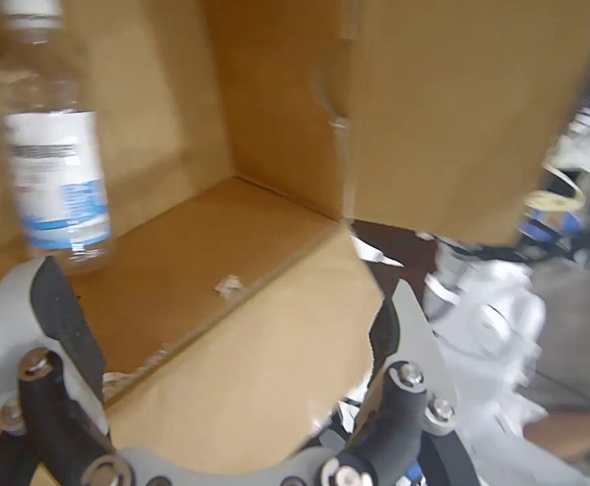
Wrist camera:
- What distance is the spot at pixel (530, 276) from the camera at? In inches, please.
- about 13.9 in
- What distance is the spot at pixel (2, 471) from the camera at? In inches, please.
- about 2.2 in
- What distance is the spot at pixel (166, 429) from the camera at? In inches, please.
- about 7.7 in
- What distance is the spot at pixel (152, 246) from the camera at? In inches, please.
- about 11.2 in
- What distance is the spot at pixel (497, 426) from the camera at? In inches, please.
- about 20.6 in
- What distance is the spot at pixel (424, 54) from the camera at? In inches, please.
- about 8.2 in
